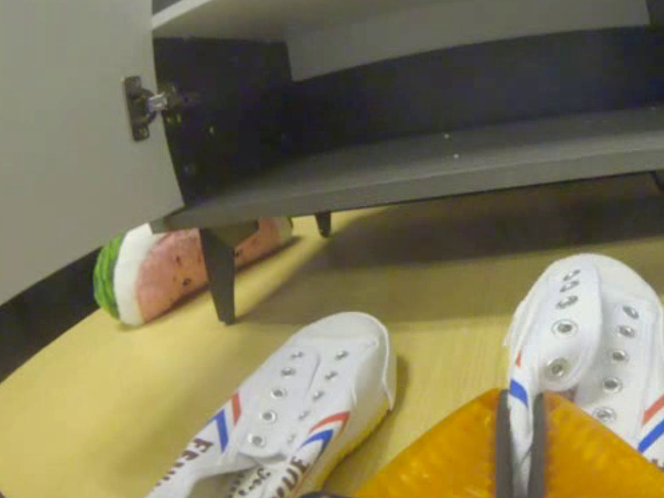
Say whether the point at [210, 457] sits closer to the lens than the point at [493, 489] does. Write 1 for yes and 0 for no.
Answer:
0
How far back from the lens is the point at [429, 97]?
Answer:
496 mm.
Tell me how far into the scene the point at [324, 431] sits, measured from the camera.
Answer:
187 mm.
Work out whether the point at [414, 491] or the point at [340, 76] is the more distant one.
Answer:
The point at [340, 76].
What's the range from the camera to the point at [343, 150]?
Answer:
503 mm.
